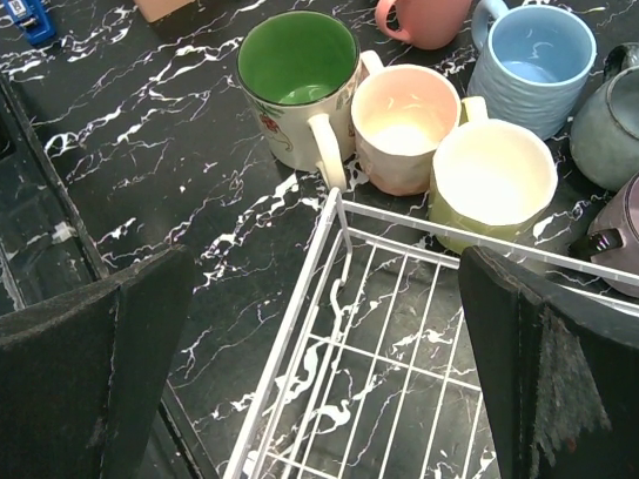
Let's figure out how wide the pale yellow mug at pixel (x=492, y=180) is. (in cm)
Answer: approximately 8.3cm
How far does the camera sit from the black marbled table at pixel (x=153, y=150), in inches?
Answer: approximately 18.7in
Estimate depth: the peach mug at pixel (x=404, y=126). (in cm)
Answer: approximately 42.4cm
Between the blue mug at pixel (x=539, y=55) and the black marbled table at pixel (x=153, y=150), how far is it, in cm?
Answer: approximately 39.4cm
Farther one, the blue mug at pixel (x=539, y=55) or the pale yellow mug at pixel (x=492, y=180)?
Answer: the blue mug
